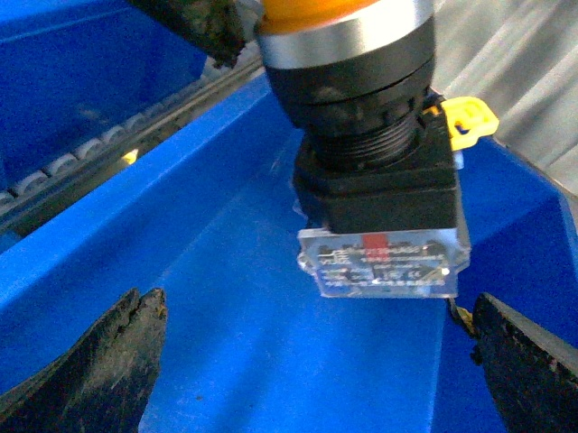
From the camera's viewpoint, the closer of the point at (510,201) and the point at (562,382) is the point at (562,382).
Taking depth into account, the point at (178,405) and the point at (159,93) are 37.7 centimetres apart.
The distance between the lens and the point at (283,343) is 35.1 centimetres.
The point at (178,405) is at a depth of 27.9 centimetres.
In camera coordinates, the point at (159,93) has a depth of 47.1 centimetres.
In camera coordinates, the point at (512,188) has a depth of 45.5 centimetres.
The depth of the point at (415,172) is 11.1 centimetres.
